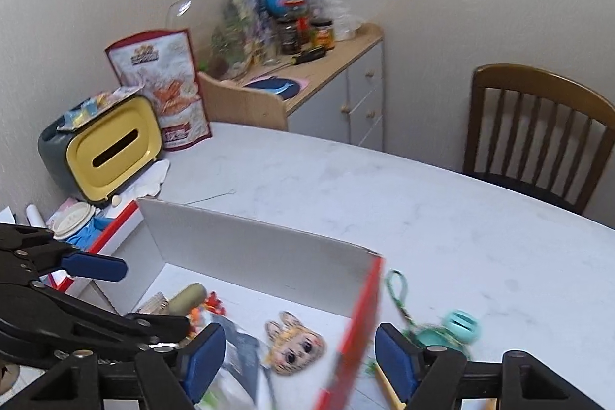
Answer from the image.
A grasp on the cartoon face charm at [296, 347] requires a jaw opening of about 5 centimeters.
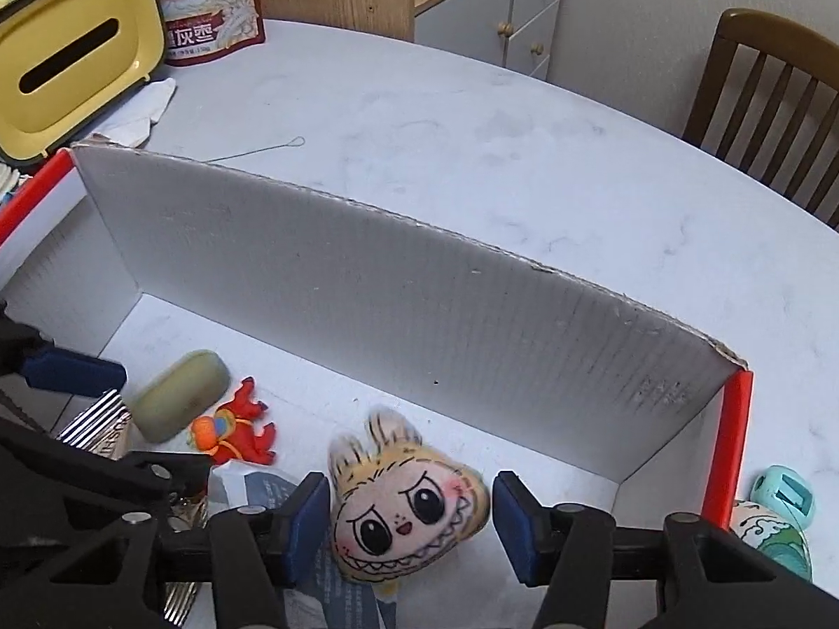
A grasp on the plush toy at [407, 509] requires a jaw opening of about 4 centimeters.
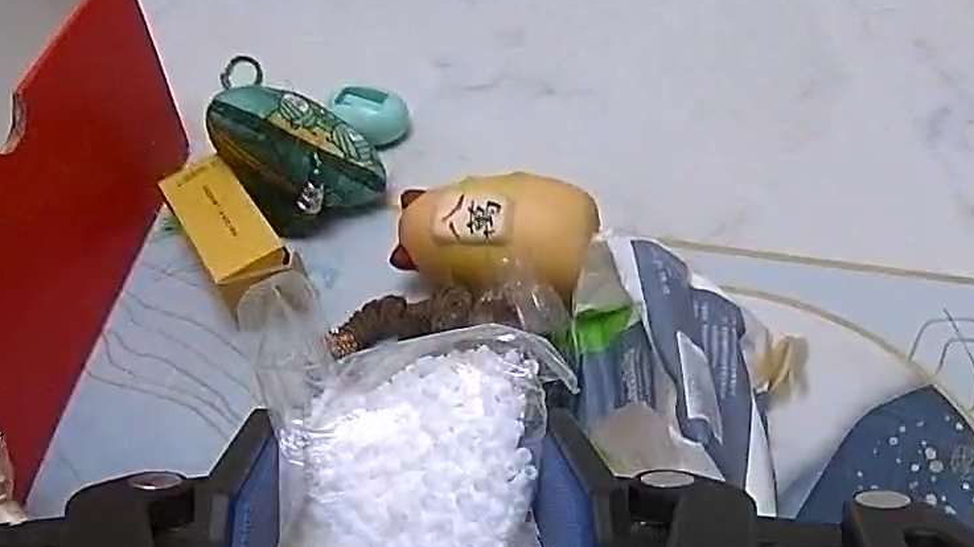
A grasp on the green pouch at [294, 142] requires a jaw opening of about 5 centimeters.
